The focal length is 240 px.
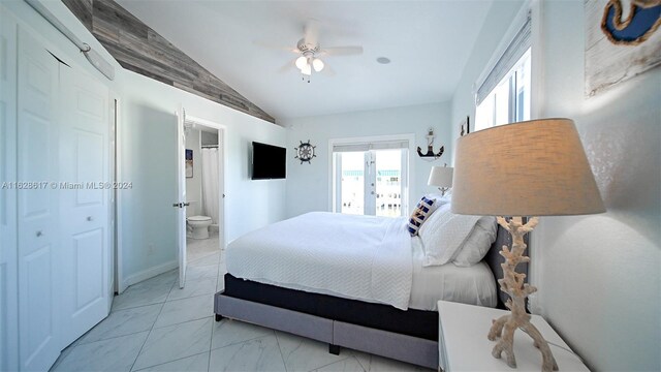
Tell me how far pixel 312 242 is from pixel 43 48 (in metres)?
2.04

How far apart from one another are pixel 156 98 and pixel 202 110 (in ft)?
1.86

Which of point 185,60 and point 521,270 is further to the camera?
point 185,60

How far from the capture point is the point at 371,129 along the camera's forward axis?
186 inches

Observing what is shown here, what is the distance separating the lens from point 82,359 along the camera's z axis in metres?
1.58

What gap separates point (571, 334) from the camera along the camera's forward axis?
2.84ft

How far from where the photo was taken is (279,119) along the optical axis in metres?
5.45

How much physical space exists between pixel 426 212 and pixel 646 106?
5.17ft

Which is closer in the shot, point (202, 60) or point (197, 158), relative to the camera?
point (202, 60)

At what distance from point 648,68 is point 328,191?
4575 millimetres

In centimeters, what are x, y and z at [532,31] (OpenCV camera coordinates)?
(97, -74, 116)

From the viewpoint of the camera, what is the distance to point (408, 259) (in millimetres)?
1516

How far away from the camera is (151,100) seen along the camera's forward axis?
287cm

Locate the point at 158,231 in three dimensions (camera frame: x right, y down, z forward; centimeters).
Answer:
(-212, 57, 298)

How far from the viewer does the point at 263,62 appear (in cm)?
347

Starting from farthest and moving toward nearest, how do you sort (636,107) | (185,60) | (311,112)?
(311,112) → (185,60) → (636,107)

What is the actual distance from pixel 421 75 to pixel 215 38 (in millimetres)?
2839

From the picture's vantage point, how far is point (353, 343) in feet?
5.10

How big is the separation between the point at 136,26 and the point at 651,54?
4.12 metres

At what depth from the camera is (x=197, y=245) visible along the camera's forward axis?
418cm

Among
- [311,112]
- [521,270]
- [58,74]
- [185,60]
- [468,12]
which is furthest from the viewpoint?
[311,112]

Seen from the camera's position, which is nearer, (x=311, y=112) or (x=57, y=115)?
(x=57, y=115)

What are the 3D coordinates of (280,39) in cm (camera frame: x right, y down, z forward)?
(-61, -179, 295)
